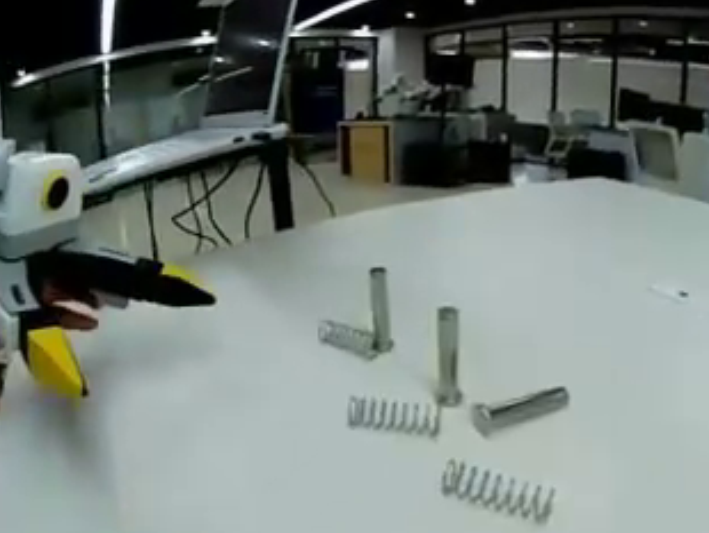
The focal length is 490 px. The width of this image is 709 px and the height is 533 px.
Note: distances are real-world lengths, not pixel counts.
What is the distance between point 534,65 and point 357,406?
653.7 cm

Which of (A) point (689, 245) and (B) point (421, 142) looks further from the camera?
(B) point (421, 142)

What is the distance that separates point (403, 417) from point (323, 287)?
224mm

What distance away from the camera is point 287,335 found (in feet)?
1.245

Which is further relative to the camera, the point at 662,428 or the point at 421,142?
the point at 421,142

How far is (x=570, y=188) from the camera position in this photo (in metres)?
0.921

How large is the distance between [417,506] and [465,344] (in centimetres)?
15.9

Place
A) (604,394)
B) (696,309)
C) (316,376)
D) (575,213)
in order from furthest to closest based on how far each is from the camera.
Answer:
(575,213)
(696,309)
(316,376)
(604,394)

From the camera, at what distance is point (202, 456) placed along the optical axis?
0.809 feet

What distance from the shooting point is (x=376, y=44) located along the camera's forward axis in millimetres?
6243

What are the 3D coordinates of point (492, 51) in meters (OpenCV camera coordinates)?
(1.720, -3.012, 6.008)

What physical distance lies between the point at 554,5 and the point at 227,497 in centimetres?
672.4

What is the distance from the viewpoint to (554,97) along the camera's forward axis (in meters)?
5.611

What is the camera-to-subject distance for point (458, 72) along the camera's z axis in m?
4.917

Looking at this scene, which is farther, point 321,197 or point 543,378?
point 321,197

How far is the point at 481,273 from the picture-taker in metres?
0.469

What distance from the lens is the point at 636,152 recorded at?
7.789 ft

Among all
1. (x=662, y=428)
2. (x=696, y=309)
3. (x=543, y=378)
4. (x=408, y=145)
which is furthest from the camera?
(x=408, y=145)

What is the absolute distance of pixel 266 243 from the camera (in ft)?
2.101

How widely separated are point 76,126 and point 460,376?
6570 mm

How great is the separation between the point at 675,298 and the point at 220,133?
60.3 cm

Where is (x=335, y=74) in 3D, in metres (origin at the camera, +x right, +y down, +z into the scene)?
(-0.343, -2.582, 6.175)

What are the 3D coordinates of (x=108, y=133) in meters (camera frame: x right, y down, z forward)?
(-3.179, -1.799, 5.519)
